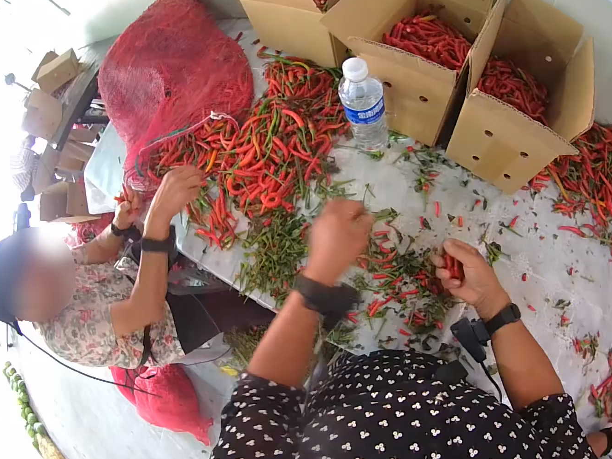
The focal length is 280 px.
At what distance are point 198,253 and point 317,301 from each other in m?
0.320

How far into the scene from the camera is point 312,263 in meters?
0.376

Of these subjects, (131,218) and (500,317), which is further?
(131,218)

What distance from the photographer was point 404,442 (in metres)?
0.166

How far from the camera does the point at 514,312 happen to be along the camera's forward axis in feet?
0.992

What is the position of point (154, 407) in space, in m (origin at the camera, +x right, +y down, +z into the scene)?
(-0.758, 0.827, 1.020)

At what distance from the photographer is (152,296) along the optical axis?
0.504 metres

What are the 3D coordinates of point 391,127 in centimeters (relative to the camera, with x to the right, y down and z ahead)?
(15.7, -19.6, 49.3)

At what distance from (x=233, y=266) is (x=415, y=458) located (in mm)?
461

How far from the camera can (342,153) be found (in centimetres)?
52.8

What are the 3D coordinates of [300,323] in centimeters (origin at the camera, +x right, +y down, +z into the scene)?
(-0.8, 12.1, 35.4)

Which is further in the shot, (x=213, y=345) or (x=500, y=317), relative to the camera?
(x=213, y=345)

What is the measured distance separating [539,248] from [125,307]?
833 millimetres

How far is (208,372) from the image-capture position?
3.801ft

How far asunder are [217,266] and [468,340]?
0.471 metres

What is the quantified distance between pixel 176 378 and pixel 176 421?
22.6 cm

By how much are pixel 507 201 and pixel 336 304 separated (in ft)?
1.223

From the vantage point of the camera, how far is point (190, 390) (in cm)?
114.8

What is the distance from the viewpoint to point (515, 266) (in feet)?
1.327

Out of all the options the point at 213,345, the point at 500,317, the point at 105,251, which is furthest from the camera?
the point at 213,345

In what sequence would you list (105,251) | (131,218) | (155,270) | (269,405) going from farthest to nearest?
(105,251) > (131,218) > (155,270) > (269,405)

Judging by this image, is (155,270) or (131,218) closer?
(155,270)

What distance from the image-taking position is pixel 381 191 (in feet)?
1.620
